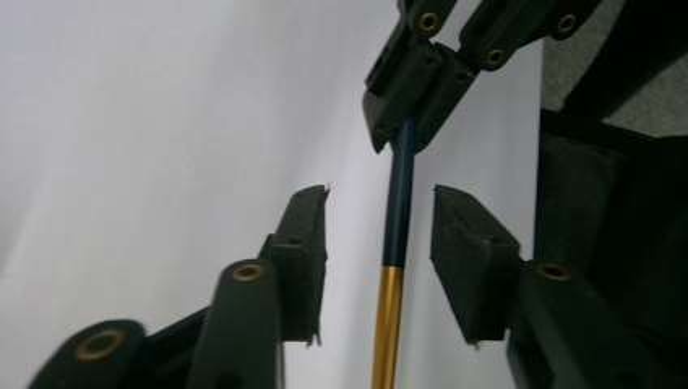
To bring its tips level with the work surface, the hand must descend 8.5 centimeters.
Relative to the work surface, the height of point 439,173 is 0.0 centimeters.
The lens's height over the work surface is 19.7 centimeters.
